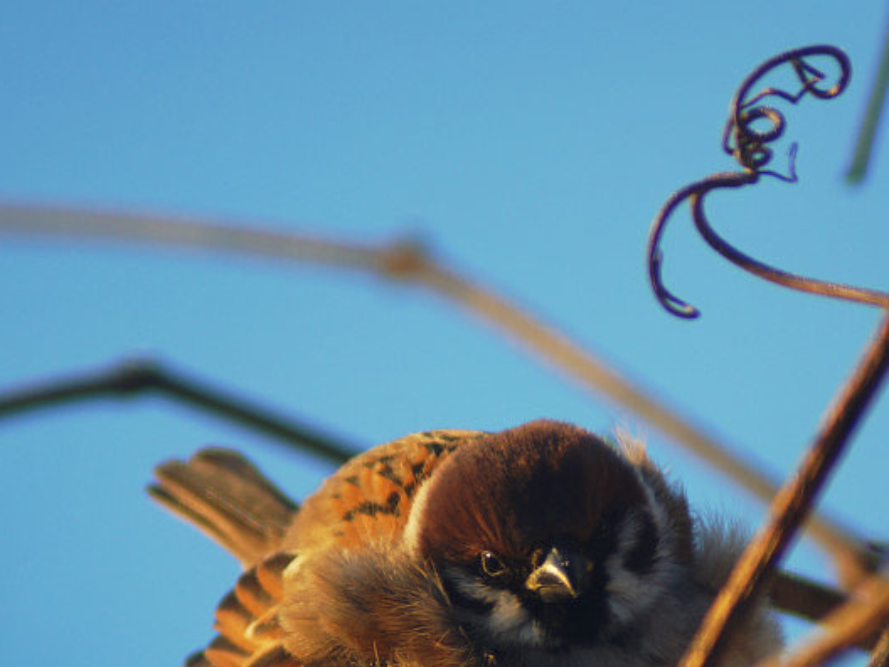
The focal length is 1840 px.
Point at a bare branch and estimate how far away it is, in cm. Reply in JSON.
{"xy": [389, 270], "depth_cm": 22.7}
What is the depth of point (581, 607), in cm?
25.5
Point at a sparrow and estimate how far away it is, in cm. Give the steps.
Pixel: (455, 649)
Edge pixels: (191, 664), (775, 634)
Apparent size = √((775 − 191)² + (664 − 634)²) = 585 px
True size ≈ 8.2 cm
Distance = focal length × true size / apparent size = 1840 × 8.2 / 585 = 25.8 cm
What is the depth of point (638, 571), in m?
0.260
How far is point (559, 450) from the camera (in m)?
0.258
